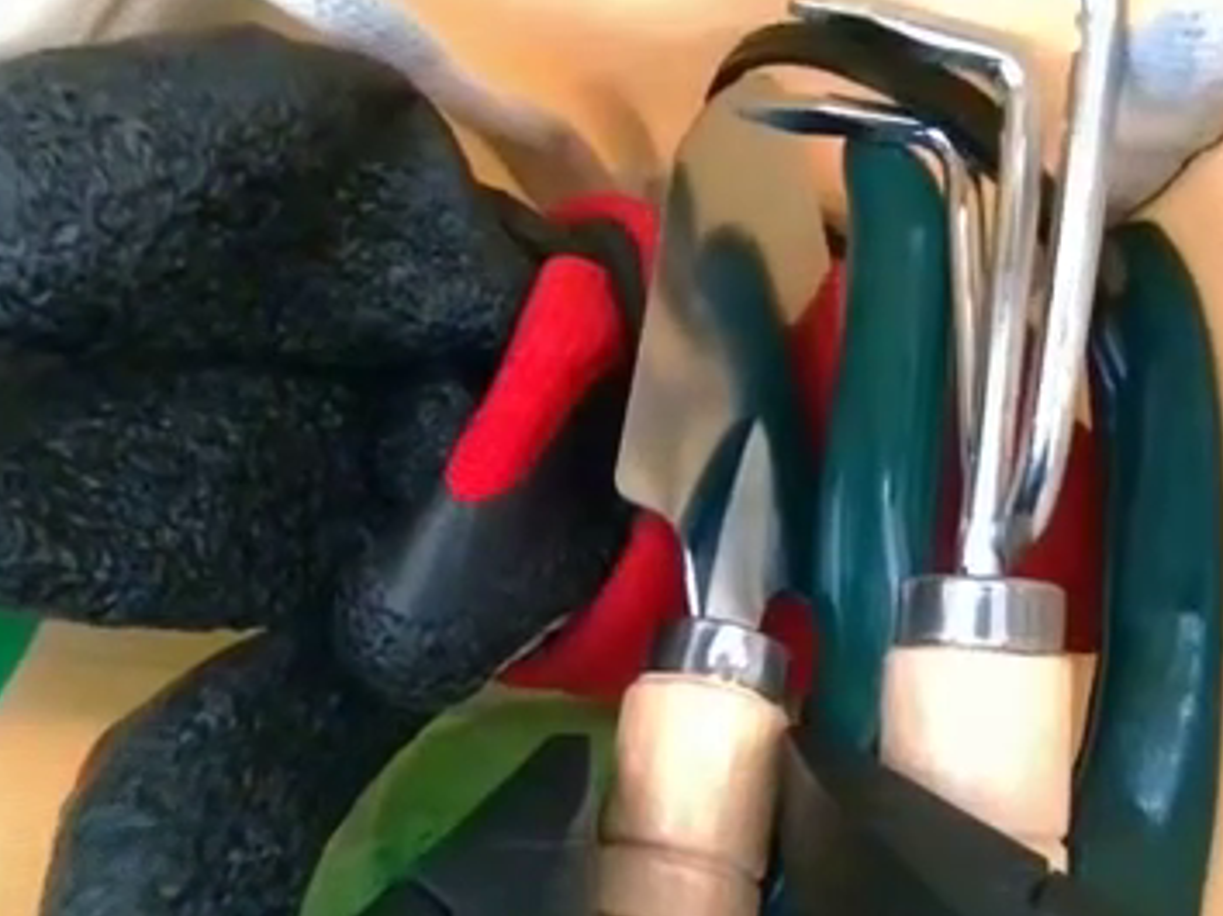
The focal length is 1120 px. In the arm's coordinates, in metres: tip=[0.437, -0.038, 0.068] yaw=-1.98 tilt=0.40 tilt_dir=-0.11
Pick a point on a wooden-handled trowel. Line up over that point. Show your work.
Wooden-handled trowel: at (703, 326)
Spot straight below the gripper: (675, 769)
Offset right in the image ≈ 0.003 m
Offset up in the image ≈ 0.043 m
Image right, in the arm's axes = (cos(yaw), sin(yaw)) = (cos(-1.98), sin(-1.98)) = (-0.398, -0.917)
Image up, in the arm's axes = (-sin(yaw), cos(yaw)) = (0.917, -0.398)
Move = offset right × image right + offset up × image up = 0.003 × (-0.398, -0.917) + 0.043 × (0.917, -0.398) = (0.038, -0.020) m
Target = tip + move = (0.437, -0.038) + (0.038, -0.020) = (0.475, -0.058) m
Distance to move = √(0.038² + (-0.020)²) = 0.043 m
Lined up to begin with (within 0.02 m)? 0.043 ≥ 0.02, so no
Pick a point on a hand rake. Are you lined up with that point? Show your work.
Hand rake: at (1003, 357)
Spot straight below the gripper: (675, 769)
Offset right in the image ≈ 0.029 m
Offset up in the image ≈ 0.038 m
Image right, in the arm's axes = (cos(yaw), sin(yaw)) = (cos(-1.98), sin(-1.98)) = (-0.398, -0.917)
Image up, in the arm's axes = (-sin(yaw), cos(yaw)) = (0.917, -0.398)
Move = offset right × image right + offset up × image up = 0.029 × (-0.398, -0.917) + 0.038 × (0.917, -0.398) = (0.023, -0.042) m
Target = tip + move = (0.437, -0.038) + (0.023, -0.042) = (0.460, -0.080) m
Distance to move = √(0.023² + (-0.042)²) = 0.048 m
Lined up (within 0.02 m)? 0.048 ≥ 0.02, so no
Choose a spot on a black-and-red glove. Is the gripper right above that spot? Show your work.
Black-and-red glove: at (153, 395)
Spot straight below the gripper: (675, 769)
Offset right in the image ≈ -0.043 m
Offset up in the image ≈ 0.035 m
Image right, in the arm's axes = (cos(yaw), sin(yaw)) = (cos(-1.98), sin(-1.98)) = (-0.398, -0.917)
Image up, in the arm's axes = (-sin(yaw), cos(yaw)) = (0.917, -0.398)
Move = offset right × image right + offset up × image up = -0.043 × (-0.398, -0.917) + 0.035 × (0.917, -0.398) = (0.049, 0.026) m
Target = tip + move = (0.437, -0.038) + (0.049, 0.026) = (0.486, -0.012) m
Distance to move = √(0.049² + 0.026²) = 0.055 m
Lined up (within 0.02 m)? 0.055 ≥ 0.02, so no
